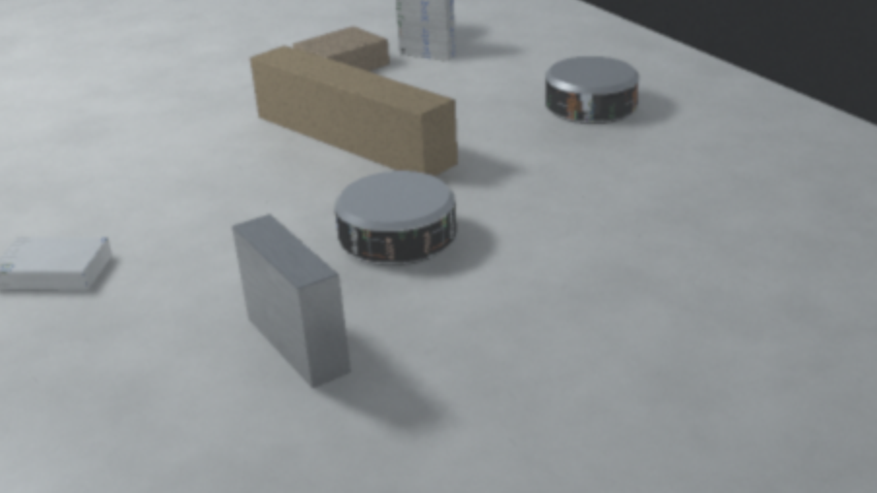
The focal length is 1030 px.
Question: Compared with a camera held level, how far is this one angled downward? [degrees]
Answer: 30

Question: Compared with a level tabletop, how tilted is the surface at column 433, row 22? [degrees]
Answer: 90

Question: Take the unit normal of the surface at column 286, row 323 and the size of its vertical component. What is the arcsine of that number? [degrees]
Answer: 0

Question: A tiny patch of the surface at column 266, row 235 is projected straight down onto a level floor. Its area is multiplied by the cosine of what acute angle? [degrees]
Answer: 0

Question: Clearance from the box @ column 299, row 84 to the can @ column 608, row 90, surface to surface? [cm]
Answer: 12.2

